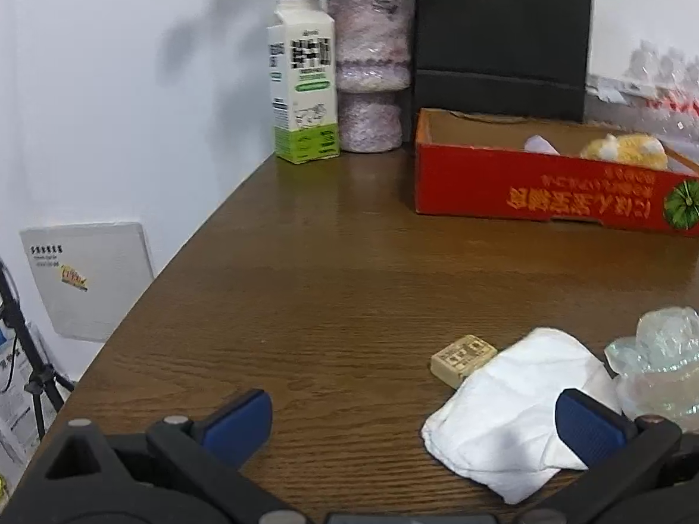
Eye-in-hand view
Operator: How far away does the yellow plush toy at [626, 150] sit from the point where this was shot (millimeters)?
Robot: Around 428 millimeters.
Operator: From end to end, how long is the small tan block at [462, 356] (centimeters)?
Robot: It measures roughly 3.4 centimeters.
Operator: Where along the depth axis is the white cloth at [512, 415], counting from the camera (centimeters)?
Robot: Approximately 19.5 centimeters.
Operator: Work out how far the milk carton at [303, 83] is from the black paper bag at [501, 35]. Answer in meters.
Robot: It comes to 0.285 meters.
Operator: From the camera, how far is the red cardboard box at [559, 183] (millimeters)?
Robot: Estimated at 405 millimeters.
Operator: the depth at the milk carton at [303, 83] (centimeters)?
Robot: Maybe 54.0 centimeters.
